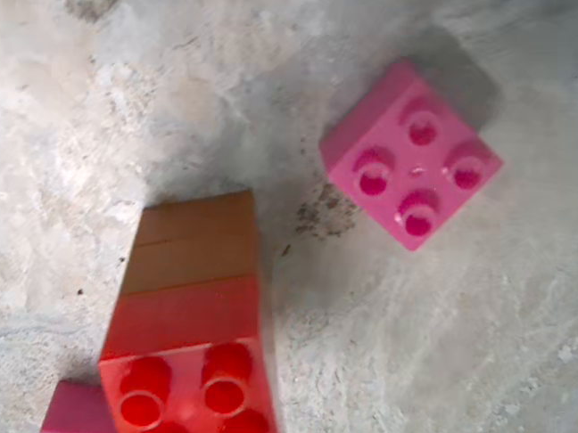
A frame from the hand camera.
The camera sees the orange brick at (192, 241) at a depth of 14.9 centimeters.
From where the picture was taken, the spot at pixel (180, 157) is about 16.0 centimeters away.
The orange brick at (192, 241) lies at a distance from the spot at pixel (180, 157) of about 2.4 centimeters.
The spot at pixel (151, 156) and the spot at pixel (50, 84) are 3.1 centimeters apart.
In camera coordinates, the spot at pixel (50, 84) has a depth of 14.7 centimeters.
